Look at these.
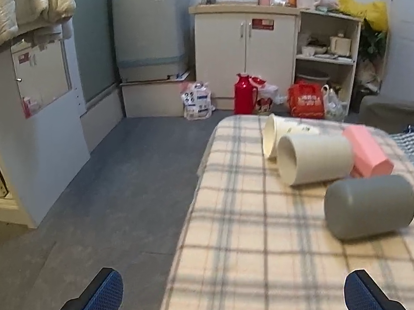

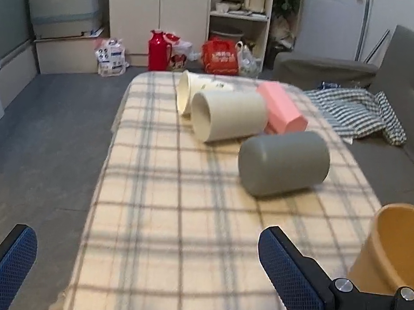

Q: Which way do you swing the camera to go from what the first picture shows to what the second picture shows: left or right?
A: right
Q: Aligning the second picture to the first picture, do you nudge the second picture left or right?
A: right
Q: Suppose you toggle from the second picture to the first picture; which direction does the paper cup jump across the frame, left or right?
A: right
